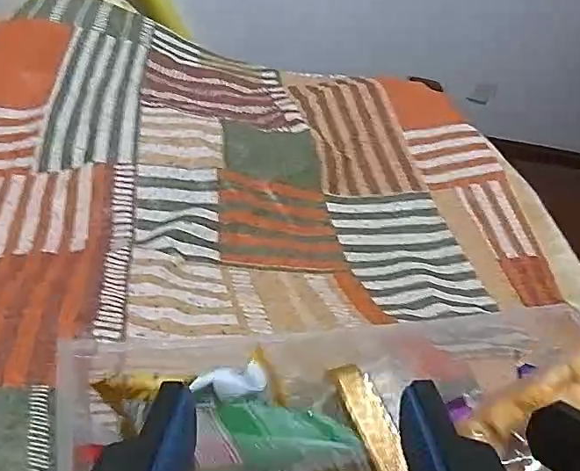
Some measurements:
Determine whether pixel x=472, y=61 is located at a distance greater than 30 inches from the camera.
Yes.
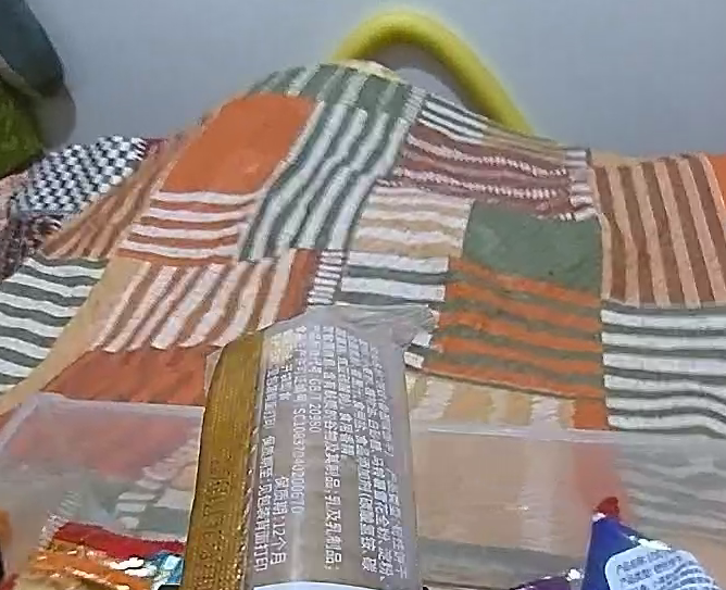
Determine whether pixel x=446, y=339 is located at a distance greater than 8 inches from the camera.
Yes.
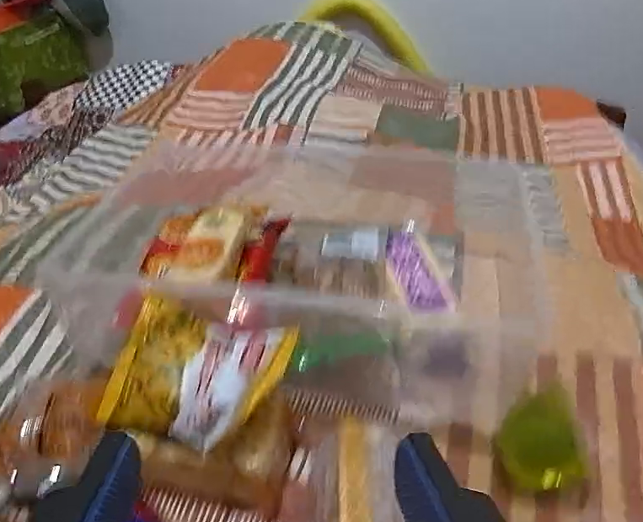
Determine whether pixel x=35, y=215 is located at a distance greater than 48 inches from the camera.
No.
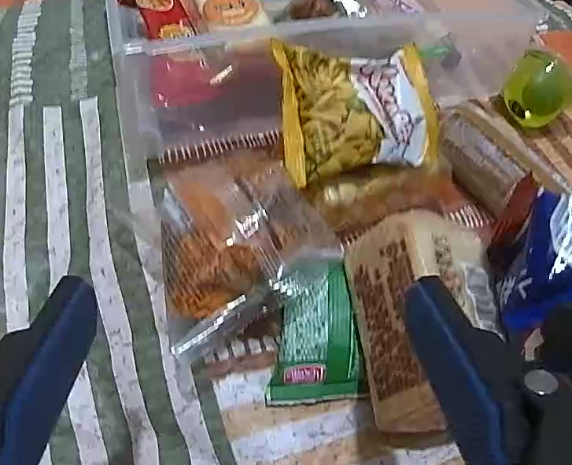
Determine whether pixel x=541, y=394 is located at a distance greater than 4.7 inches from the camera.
No.
